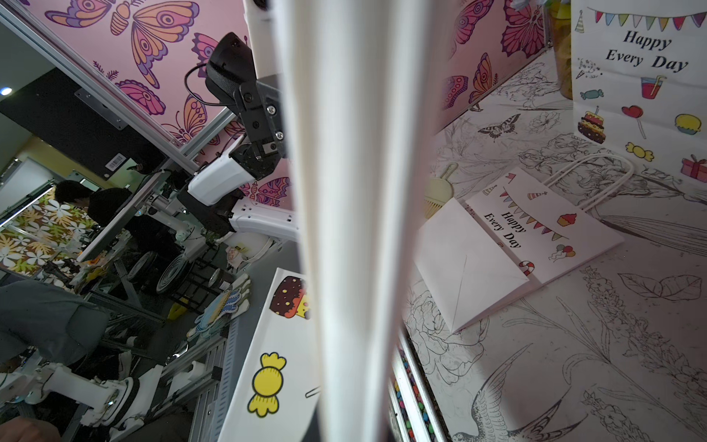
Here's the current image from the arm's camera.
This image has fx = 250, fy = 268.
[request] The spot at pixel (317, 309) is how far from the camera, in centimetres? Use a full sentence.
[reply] Seen from the camera, the spot at pixel (317, 309) lies at a depth of 7.3 centimetres.
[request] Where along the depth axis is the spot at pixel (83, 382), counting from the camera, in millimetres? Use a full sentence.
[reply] The estimated depth of the spot at pixel (83, 382) from the camera is 679 millimetres.
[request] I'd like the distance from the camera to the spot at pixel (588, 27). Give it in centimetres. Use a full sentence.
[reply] From the lens, the spot at pixel (588, 27) is about 34.1 centimetres away.
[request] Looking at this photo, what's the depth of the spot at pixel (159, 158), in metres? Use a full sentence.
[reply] The spot at pixel (159, 158) sits 0.785 metres from the camera.
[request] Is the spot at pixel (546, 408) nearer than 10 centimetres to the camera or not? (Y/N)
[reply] N
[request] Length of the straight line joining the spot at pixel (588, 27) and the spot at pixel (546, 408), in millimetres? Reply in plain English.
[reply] Straight-line distance, the spot at pixel (588, 27) to the spot at pixel (546, 408): 472 millimetres.
